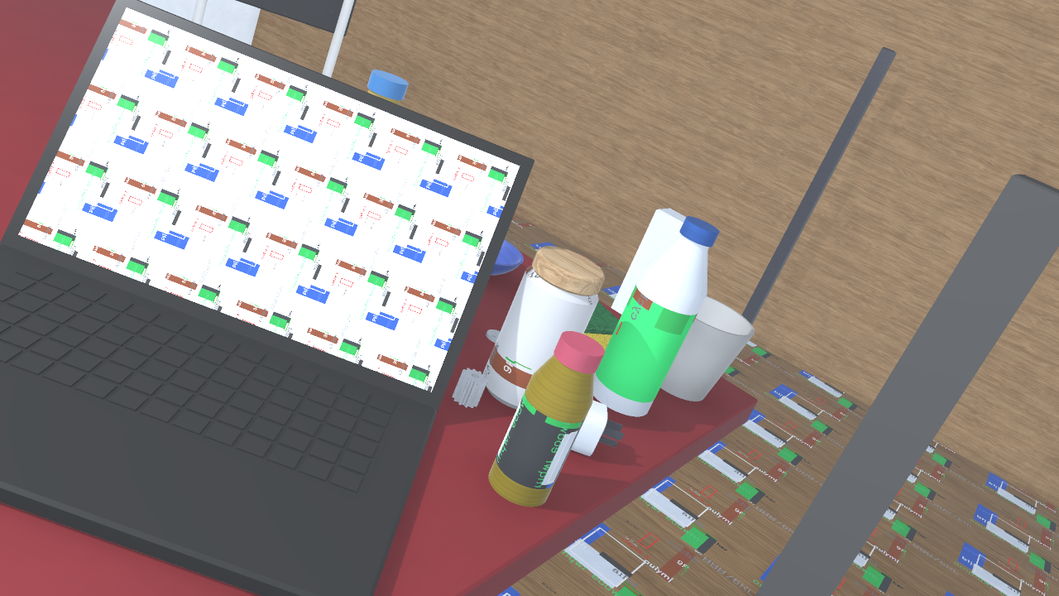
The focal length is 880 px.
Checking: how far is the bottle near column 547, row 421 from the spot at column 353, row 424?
approx. 0.13 meters
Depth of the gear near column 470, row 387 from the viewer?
approx. 0.67 meters
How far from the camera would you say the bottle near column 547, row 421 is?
approx. 0.56 meters
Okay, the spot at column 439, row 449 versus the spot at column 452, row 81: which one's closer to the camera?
the spot at column 439, row 449
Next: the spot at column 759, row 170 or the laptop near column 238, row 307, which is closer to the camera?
the laptop near column 238, row 307
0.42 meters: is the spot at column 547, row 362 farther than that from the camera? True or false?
true
